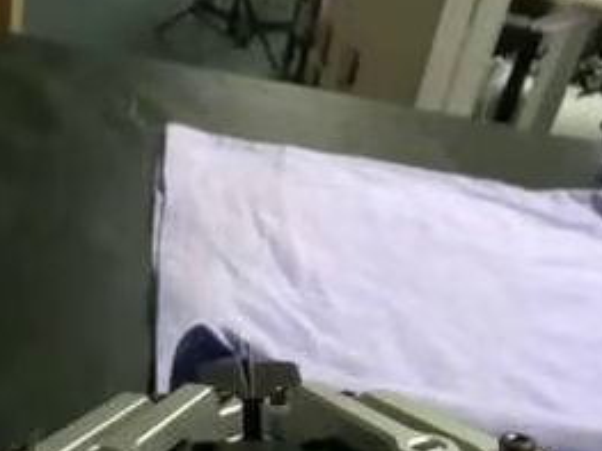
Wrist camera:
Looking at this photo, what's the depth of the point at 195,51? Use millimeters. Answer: roughly 3217 mm
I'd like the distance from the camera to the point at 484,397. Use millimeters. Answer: roughly 310 mm
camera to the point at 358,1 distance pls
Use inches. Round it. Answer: roughly 68 in
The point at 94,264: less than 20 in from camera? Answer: yep
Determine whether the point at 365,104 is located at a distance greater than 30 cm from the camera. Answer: yep
